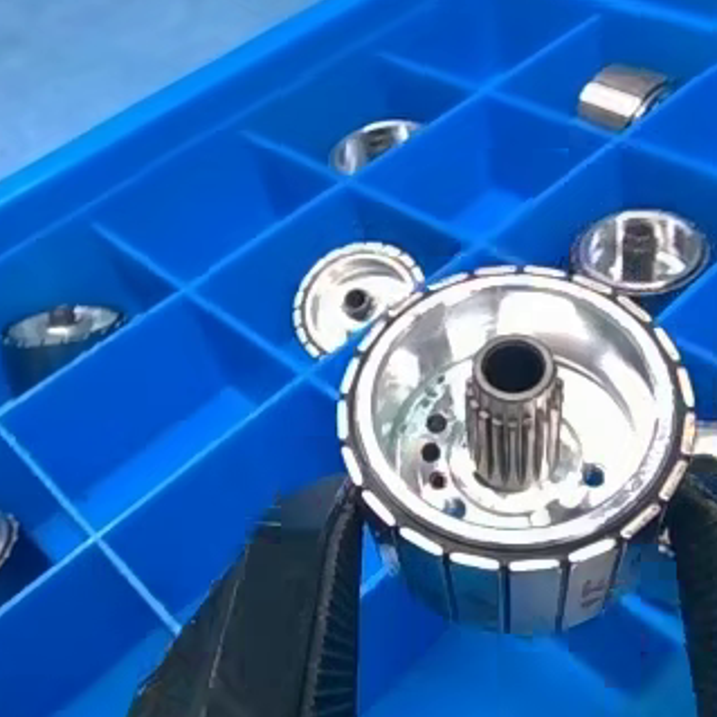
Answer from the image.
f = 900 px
Prompt: Give me the width of the metal roller, please.
Response: 39 mm.

Prompt: distance camera the metal roller
Response: 97 mm.

